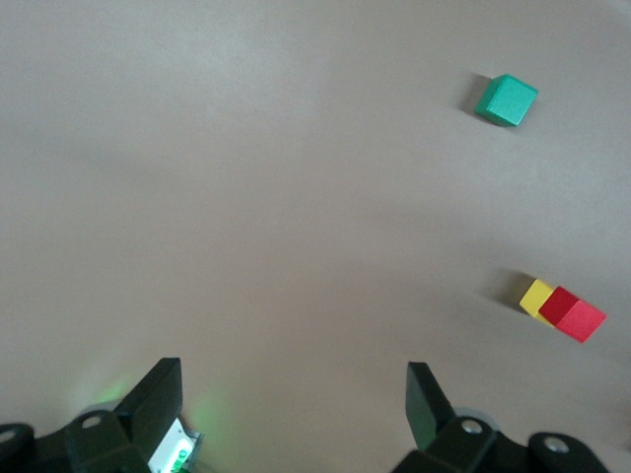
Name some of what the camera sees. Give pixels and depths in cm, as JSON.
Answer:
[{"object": "yellow cube", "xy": [536, 298], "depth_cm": 58.3}, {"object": "red block", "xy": [572, 315], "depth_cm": 50.8}, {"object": "green cube", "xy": [507, 100], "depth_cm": 49.0}]

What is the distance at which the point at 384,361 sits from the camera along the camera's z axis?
2.131 feet

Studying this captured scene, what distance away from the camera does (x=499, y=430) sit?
67.0cm

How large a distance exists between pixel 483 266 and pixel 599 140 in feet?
0.782

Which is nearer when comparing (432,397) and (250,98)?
(432,397)

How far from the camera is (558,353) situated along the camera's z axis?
627 mm

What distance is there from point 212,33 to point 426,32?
296 millimetres

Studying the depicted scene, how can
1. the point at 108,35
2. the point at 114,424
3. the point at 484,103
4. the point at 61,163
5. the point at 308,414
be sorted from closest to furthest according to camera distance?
the point at 114,424 → the point at 484,103 → the point at 108,35 → the point at 61,163 → the point at 308,414

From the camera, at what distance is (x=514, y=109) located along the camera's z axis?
493mm

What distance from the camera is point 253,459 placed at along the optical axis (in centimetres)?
72.2

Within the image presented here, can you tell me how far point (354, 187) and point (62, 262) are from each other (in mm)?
504

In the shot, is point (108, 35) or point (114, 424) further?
point (108, 35)

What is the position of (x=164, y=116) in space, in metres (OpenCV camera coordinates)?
(-0.230, -0.185, 0.567)

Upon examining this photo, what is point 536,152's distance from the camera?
0.547 metres

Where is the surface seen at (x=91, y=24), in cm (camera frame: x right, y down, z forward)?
(-32.3, -30.8, 53.9)

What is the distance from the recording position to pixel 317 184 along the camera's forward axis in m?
0.580

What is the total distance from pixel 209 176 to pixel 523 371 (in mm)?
605

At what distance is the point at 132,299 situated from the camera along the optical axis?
25.55 inches
